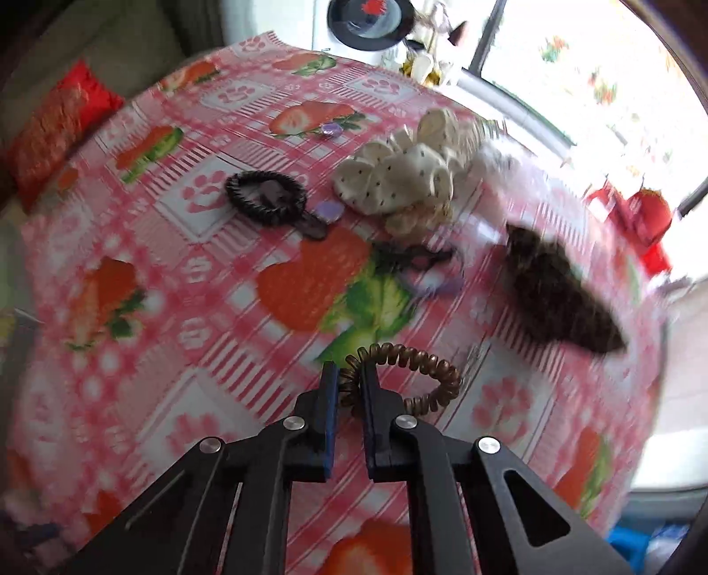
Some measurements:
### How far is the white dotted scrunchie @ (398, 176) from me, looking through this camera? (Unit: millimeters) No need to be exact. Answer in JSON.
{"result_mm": 153}

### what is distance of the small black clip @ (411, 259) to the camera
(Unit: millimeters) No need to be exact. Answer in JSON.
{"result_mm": 172}

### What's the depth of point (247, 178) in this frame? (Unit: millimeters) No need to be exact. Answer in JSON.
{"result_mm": 175}

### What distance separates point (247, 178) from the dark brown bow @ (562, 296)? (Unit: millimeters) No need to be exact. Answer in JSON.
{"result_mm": 217}

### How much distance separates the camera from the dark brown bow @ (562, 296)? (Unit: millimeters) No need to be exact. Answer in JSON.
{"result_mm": 113}

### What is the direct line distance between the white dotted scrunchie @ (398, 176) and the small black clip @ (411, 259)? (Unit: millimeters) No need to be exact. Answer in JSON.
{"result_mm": 54}

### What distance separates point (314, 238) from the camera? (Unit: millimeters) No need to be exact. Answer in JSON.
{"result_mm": 172}

